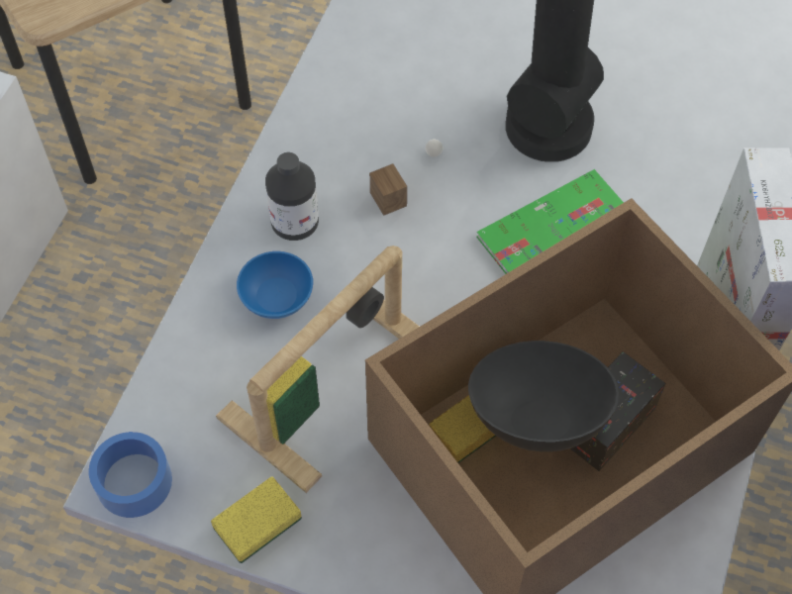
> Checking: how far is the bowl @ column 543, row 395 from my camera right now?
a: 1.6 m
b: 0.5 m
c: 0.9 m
a: 1.6 m
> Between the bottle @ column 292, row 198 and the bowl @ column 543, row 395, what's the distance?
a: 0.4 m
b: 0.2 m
a: 0.4 m
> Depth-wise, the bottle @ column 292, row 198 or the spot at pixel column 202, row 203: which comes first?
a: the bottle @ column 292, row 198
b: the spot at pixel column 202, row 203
a: the bottle @ column 292, row 198
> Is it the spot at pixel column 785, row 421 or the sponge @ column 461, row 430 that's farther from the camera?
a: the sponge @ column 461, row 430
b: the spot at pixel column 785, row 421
b: the spot at pixel column 785, row 421
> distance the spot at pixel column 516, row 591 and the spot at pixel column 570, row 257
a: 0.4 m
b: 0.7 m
a: 0.4 m
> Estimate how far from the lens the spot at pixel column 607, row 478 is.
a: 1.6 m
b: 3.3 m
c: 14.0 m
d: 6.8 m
a: 1.6 m
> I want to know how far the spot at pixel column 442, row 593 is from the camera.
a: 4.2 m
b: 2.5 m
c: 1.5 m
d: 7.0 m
c: 1.5 m
